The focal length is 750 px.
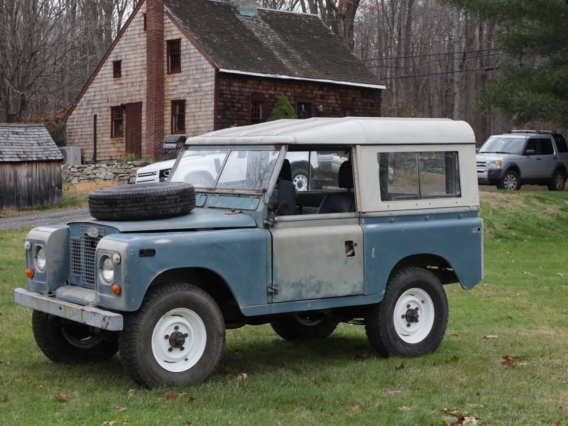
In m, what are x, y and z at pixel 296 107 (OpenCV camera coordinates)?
(0.52, -4.50, 31.90)

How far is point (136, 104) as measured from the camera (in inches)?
1288

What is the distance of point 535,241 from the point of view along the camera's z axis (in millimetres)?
19016

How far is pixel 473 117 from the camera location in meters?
53.1

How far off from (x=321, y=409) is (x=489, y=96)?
20.9m

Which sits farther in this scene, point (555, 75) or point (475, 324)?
point (555, 75)

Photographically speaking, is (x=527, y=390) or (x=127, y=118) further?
(x=127, y=118)

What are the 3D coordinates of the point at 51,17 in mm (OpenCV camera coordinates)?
(-9911, -8351, 32099)

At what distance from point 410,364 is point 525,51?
22895 millimetres

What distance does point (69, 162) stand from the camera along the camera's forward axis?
34003 millimetres

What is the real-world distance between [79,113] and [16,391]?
102 feet

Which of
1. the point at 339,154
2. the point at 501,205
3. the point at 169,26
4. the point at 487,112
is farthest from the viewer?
the point at 169,26

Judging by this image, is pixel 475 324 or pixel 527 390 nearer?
pixel 527 390

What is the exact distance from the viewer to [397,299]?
24.2 feet

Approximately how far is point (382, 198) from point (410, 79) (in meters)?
48.4

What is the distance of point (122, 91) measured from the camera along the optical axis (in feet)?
109

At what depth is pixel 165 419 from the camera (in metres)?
5.31

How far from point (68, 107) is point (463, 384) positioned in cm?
3605

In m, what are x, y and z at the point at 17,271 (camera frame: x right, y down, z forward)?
(-4.45, 0.98, 12.54)

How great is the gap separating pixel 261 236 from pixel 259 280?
1.23 ft

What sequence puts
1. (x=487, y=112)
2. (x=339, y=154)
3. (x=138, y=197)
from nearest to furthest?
1. (x=138, y=197)
2. (x=339, y=154)
3. (x=487, y=112)

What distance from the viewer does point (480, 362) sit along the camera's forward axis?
7.37m

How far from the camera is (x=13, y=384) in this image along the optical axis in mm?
6218
